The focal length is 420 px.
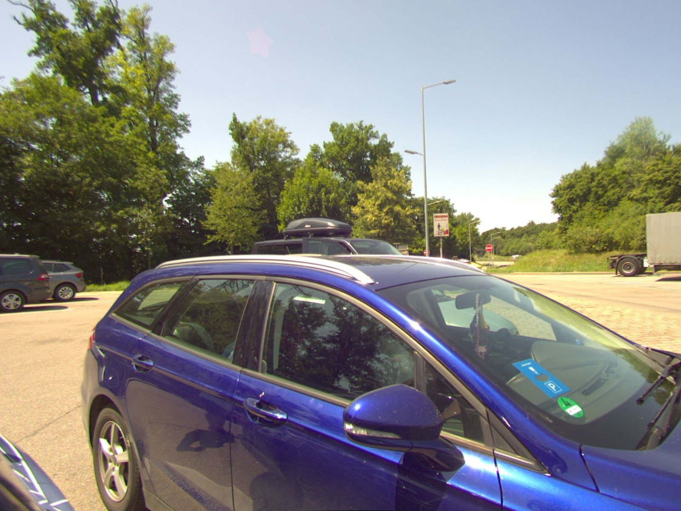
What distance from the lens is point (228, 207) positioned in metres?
34.1

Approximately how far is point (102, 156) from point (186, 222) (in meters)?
16.1

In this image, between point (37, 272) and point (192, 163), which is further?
point (192, 163)

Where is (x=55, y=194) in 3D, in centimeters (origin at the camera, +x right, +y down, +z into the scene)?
(-1739, -362, 2687)

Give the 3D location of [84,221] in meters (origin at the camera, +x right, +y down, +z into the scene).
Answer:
(-14.82, -1.95, 25.45)

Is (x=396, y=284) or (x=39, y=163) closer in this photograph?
(x=396, y=284)

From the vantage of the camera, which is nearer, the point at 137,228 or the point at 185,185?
the point at 137,228

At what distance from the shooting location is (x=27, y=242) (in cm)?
2644

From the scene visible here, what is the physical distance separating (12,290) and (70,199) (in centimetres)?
1602

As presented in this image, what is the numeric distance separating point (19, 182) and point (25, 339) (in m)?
23.8

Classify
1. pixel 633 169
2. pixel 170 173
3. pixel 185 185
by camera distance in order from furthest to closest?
pixel 633 169 → pixel 185 185 → pixel 170 173

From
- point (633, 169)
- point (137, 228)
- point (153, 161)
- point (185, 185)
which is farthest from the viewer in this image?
point (633, 169)

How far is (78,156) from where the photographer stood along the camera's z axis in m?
26.3

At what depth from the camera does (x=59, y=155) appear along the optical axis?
27.5 meters

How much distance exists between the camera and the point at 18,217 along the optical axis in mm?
24979

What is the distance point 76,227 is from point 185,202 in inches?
544

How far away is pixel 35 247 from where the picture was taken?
87.0 ft

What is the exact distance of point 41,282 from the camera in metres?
13.7

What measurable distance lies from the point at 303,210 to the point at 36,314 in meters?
22.9

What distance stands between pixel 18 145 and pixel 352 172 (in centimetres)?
5124

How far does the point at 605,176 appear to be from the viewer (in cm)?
4512

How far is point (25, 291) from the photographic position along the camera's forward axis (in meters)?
13.4

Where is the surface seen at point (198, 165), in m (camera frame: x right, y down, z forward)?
(-14.21, -8.81, 43.36)
